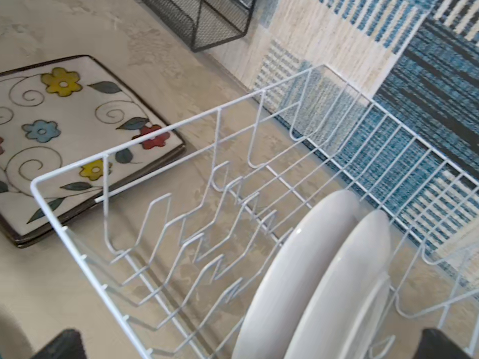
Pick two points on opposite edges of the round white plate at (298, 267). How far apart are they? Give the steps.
Actual span ≈ 3.1 cm
Opposite edges: (256, 292), (302, 315)
Span in pixels = √((302 - 256)² + (315 - 292)²) = 51 px
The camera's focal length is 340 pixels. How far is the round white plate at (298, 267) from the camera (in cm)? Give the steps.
Distance from the camera = focal length × actual span / span in pixels = 340 × 3.1 / 51 = 20.7 cm
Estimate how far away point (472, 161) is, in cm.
46.6
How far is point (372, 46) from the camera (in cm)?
50.2
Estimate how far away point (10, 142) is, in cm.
37.8
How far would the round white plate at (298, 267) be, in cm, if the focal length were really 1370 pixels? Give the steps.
Distance from the camera = focal length × actual span / span in pixels = 1370 × 3.1 / 51 = 83.3 cm
